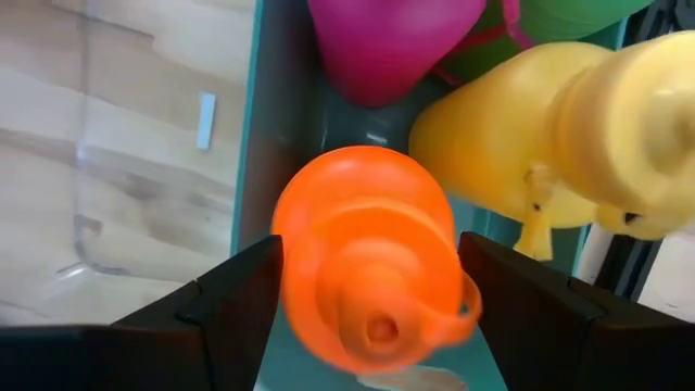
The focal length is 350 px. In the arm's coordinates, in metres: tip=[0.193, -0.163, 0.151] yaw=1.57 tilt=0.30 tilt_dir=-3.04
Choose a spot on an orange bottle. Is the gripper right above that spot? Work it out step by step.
Orange bottle: pixel (363, 244)
Spot straight below the gripper: (380, 253)
Error right in the picture ≈ -0.005 m
Error up in the picture ≈ 0.007 m
Picture right, in the arm's axes = (cos(yaw), sin(yaw)) = (cos(1.57), sin(1.57)) = (0.001, 1.000)
Picture up, in the arm's axes = (-sin(yaw), cos(yaw)) = (-1.000, 0.001)
Move = error right × picture right + error up × picture up = -0.005 × (0.001, 1.000) + 0.007 × (-1.000, 0.001) = (-0.007, -0.005) m
Goal = tip + move = (0.193, -0.163) + (-0.007, -0.005) = (0.186, -0.168) m
Length of the move = √((-0.007)² + (-0.005)²) = 0.009 m
Lined up (within 0.02 m)? 0.009 < 0.02, so yes
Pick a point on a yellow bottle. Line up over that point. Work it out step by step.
Yellow bottle: pixel (543, 120)
Spot straight below the gripper: (380, 253)
Error right in the picture ≈ 0.055 m
Error up in the picture ≈ 0.042 m
Picture right, in the arm's axes = (cos(yaw), sin(yaw)) = (cos(1.57), sin(1.57)) = (0.001, 1.000)
Picture up, in the arm's axes = (-sin(yaw), cos(yaw)) = (-1.000, 0.001)
Move = error right × picture right + error up × picture up = 0.055 × (0.001, 1.000) + 0.042 × (-1.000, 0.001) = (-0.042, 0.055) m
Goal = tip + move = (0.193, -0.163) + (-0.042, 0.055) = (0.151, -0.108) m
Length of the move = √((-0.042)² + 0.055²) = 0.069 m
Lined up already (within 0.02 m)? 0.069 ≥ 0.02, so no
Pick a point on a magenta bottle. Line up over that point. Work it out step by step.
Magenta bottle: pixel (392, 39)
Spot straight below the gripper: (380, 253)
Error right in the picture ≈ 0.006 m
Error up in the picture ≈ 0.074 m
Picture right, in the arm's axes = (cos(yaw), sin(yaw)) = (cos(1.57), sin(1.57)) = (0.001, 1.000)
Picture up, in the arm's axes = (-sin(yaw), cos(yaw)) = (-1.000, 0.001)
Move = error right × picture right + error up × picture up = 0.006 × (0.001, 1.000) + 0.074 × (-1.000, 0.001) = (-0.074, 0.006) m
Goal = tip + move = (0.193, -0.163) + (-0.074, 0.006) = (0.119, -0.157) m
Length of the move = √((-0.074)² + 0.006²) = 0.074 m
Lined up already (within 0.02 m)? 0.074 ≥ 0.02, so no
